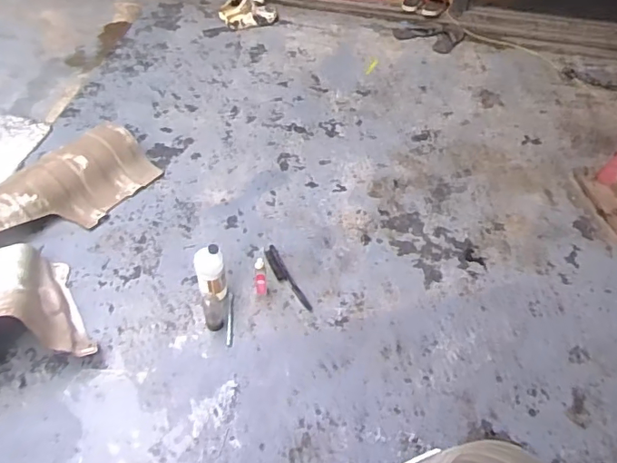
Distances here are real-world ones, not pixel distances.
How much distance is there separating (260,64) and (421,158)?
2.961 feet

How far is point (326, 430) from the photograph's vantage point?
141.8cm

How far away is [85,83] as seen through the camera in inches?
90.95

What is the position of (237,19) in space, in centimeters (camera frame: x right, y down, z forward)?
(-34.7, -103.2, 264.2)

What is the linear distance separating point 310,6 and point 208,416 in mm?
2076

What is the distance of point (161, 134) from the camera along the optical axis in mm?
2142

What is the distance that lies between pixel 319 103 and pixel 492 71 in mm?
796

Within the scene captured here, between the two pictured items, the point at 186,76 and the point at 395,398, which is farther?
the point at 186,76

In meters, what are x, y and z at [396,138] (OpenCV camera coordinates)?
(0.348, -0.366, 2.136)

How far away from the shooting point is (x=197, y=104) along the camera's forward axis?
225.2 centimetres

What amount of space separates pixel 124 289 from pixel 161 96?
3.171ft

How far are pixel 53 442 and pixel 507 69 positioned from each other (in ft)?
7.34

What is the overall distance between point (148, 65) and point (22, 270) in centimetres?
115.5

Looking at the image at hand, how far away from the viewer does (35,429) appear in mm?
1390

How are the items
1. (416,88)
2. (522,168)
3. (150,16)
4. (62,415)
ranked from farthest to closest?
(150,16) → (416,88) → (522,168) → (62,415)

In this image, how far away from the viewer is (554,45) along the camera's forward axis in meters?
2.55

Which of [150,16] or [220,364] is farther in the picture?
[150,16]

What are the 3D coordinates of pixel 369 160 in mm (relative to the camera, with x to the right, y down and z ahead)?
(234, -272, 2069)

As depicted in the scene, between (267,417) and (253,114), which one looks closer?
(267,417)

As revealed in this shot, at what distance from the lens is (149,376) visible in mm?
1493

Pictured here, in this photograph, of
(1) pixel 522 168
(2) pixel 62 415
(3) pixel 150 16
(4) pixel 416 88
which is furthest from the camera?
(3) pixel 150 16

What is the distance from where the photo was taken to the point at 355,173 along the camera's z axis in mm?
2024

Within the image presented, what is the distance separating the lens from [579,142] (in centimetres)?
213.5
